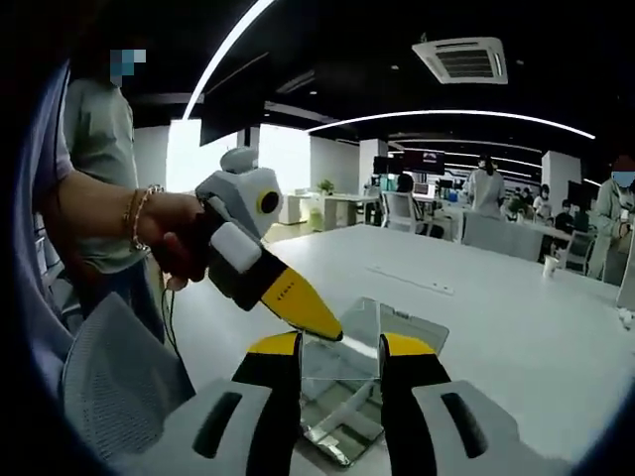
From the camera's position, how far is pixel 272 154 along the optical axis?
4616 millimetres

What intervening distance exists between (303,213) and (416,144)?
3971 mm

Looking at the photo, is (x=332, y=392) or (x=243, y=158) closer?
(x=243, y=158)

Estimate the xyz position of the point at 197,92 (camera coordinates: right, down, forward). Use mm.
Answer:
(-1963, -2164, 1976)

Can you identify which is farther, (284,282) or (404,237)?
(404,237)

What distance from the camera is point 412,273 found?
636 mm

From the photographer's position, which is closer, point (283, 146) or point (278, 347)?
point (278, 347)

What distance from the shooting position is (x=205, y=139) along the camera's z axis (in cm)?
87.5

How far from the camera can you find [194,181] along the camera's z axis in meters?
3.375

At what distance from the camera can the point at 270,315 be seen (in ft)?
1.345

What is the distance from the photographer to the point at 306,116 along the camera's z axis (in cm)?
444.5

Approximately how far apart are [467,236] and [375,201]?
326.0 cm

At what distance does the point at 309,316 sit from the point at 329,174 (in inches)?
234.73

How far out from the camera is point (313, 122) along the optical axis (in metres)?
4.891

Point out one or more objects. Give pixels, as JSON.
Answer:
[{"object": "small cup", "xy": [549, 266]}, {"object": "box", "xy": [332, 431]}, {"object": "clear divider", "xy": [342, 369]}]

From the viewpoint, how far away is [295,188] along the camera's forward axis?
517.4 cm

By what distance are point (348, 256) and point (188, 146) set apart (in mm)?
4193

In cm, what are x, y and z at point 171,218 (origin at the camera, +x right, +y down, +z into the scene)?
(-13.8, -1.9, 13.8)
